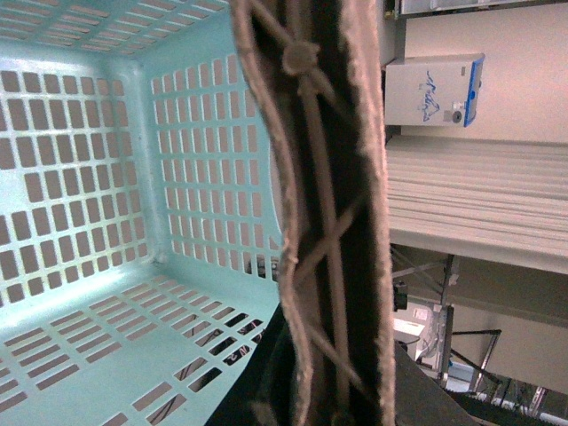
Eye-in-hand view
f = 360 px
> is the spot at pixel <170, 165> nearer to camera compared to the spot at pixel <17, 130>
No
> Judging from the image, how far is the spot at pixel <95, 223> from the spot at pixel <237, 180> in centimetres?
13.9 centimeters
> So how far away from us is the spot at pixel <100, 108> in this picture in centimetres?
30.4 centimeters
> checking depth order, the spot at pixel <237, 180> or the spot at pixel <102, 376> nearer the camera?
The spot at pixel <102, 376>
